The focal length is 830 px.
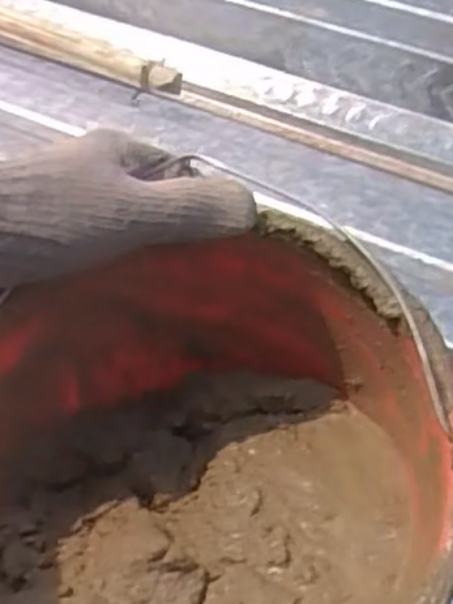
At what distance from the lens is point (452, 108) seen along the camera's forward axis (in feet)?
2.58

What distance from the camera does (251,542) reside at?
375mm

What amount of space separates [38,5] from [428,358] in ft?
2.61

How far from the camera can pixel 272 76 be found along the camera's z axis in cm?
86.4

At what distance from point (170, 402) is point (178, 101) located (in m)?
0.46

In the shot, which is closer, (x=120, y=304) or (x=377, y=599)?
(x=377, y=599)

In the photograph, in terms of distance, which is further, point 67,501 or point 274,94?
point 274,94

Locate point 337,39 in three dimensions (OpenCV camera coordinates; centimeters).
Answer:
(11.2, -26.4, 83.7)

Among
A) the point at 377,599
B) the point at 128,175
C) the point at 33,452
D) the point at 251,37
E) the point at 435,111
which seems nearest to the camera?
the point at 377,599

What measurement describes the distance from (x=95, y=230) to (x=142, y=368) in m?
0.12

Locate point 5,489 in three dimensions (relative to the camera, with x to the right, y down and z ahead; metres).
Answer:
(-0.107, 0.092, 0.420)

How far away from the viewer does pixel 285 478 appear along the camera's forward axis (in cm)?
39.8

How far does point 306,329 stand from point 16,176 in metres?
0.16

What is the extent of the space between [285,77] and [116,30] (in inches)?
8.64

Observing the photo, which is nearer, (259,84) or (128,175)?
(128,175)

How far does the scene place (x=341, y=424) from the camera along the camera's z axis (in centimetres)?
43.1

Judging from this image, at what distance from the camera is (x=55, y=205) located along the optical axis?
0.36 metres

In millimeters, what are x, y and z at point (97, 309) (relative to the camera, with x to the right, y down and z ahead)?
(-66, 4, 441)

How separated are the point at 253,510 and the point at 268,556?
2.4 centimetres

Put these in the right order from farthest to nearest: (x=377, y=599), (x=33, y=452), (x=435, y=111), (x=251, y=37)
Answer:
(x=251, y=37)
(x=435, y=111)
(x=33, y=452)
(x=377, y=599)

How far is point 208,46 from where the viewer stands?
3.008 feet

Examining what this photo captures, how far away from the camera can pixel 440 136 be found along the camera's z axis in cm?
77.9

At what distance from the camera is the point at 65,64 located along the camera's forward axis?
0.89 m
